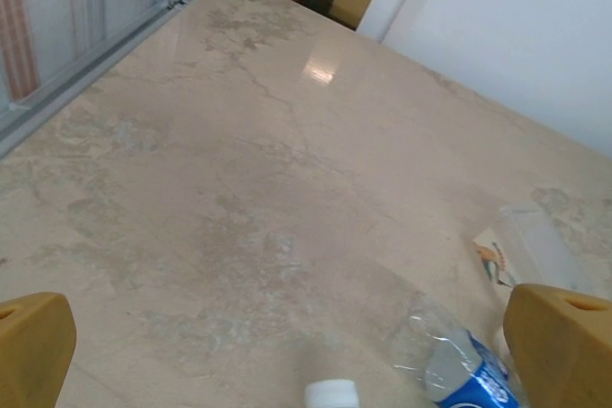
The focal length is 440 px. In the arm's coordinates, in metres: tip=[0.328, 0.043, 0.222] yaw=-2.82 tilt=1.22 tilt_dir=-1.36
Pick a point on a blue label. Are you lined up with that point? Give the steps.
Blue label: at (484, 397)
Going straight down, the gripper lands: below the image
Gap right in the image ≈ 0.174 m
Gap up in the image ≈ 0.029 m
Image right, in the arm's axes = (cos(yaw), sin(yaw)) = (cos(-2.82), sin(-2.82)) = (-0.949, -0.316)
Image up, in the arm's axes = (-sin(yaw), cos(yaw)) = (0.316, -0.949)
Move = gap right × image right + gap up × image up = 0.174 × (-0.949, -0.316) + 0.029 × (0.316, -0.949) = (-0.156, -0.083) m
Target = tip + move = (0.328, 0.043) + (-0.156, -0.083) = (0.172, -0.040) m
Distance to move = √((-0.156)² + (-0.083)²) = 0.177 m
Lined up (within 0.02 m)? 0.177 ≥ 0.02, so no
